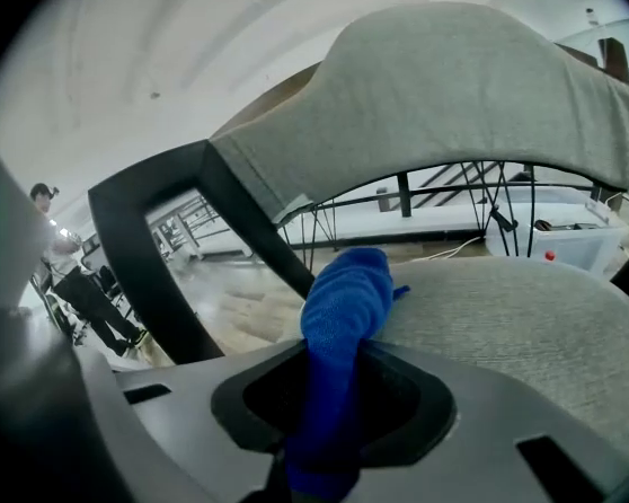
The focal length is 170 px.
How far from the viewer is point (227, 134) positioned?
138mm

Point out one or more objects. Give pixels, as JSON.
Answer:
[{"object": "curved backrest", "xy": [468, 80]}]

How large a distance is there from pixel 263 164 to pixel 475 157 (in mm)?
266

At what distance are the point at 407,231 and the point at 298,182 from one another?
2.741 feet

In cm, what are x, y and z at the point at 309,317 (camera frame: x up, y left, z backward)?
(-4.2, 0.4, -10.6)

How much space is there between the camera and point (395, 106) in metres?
0.163

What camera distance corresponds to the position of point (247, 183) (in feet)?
0.512

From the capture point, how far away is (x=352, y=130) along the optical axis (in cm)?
18.3

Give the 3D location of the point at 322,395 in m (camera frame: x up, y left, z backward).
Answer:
(-0.079, -0.003, -0.077)

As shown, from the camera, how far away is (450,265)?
0.155m

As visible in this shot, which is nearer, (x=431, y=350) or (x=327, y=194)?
(x=431, y=350)

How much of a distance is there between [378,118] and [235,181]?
18.4 centimetres

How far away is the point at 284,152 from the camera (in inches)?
6.59

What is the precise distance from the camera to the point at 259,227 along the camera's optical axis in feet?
0.562

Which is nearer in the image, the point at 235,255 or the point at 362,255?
the point at 362,255

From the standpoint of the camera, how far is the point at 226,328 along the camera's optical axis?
86.6 cm

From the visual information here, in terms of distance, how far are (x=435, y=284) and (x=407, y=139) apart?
0.601ft
